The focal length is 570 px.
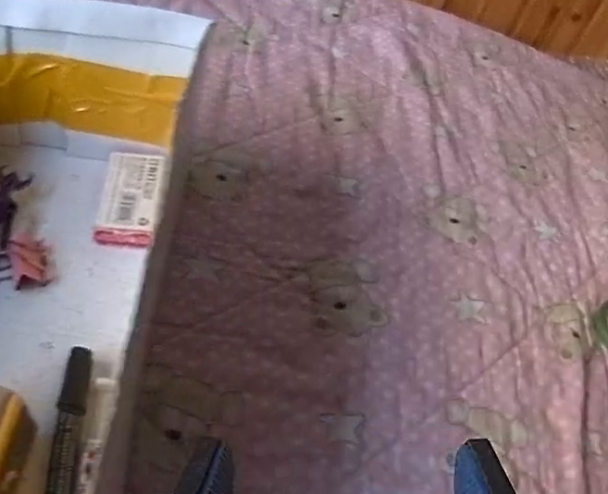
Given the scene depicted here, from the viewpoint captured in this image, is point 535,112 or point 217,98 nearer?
point 217,98

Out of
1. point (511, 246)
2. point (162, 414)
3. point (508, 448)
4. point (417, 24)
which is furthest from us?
point (417, 24)

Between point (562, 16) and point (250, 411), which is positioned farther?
point (562, 16)

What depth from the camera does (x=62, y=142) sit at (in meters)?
0.375

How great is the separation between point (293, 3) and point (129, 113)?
0.309m

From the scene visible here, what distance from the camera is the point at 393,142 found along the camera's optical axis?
473 mm

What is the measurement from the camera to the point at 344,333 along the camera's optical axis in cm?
34.1

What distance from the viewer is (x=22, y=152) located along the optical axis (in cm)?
36.9

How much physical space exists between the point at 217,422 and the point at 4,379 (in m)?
0.119

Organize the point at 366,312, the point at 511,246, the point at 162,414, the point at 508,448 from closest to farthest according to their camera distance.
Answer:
the point at 162,414, the point at 508,448, the point at 366,312, the point at 511,246

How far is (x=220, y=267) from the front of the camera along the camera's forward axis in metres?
0.351

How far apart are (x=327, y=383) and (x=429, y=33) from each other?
1.508ft

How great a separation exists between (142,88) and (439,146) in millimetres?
259

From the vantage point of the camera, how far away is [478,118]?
0.533 meters

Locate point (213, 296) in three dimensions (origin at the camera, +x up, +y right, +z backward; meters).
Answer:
(-0.029, -0.054, -0.337)

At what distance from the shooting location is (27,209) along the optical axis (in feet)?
1.122

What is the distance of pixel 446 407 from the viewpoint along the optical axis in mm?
325

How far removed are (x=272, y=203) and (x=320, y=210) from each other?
0.034 meters

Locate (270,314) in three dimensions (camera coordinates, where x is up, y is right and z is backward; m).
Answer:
(-0.040, -0.020, -0.338)

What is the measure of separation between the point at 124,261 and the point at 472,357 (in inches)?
8.91

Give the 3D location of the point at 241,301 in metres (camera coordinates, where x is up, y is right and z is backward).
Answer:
(-0.032, -0.038, -0.339)

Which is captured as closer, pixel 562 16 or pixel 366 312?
pixel 366 312

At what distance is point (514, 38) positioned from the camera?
67.6cm
